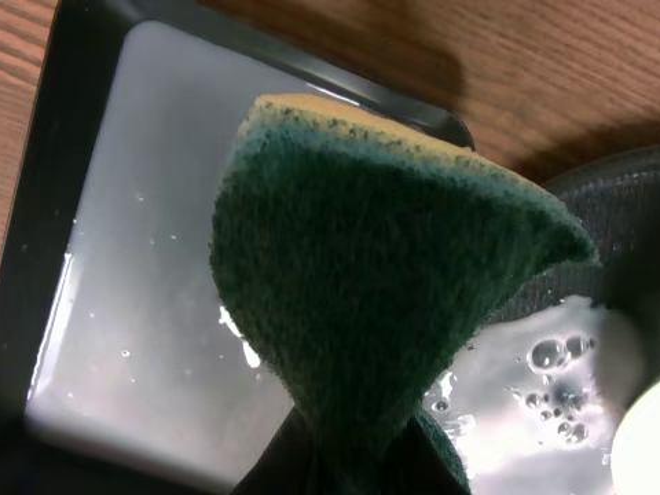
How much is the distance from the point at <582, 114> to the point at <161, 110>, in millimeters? about 220 millimeters
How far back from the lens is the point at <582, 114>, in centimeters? about 23.1 centimeters
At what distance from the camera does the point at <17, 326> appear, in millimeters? about 234 millimeters
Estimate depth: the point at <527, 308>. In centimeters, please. about 25.2 centimeters
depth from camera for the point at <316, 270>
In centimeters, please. about 7.1 centimeters
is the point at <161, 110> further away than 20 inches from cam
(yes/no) no
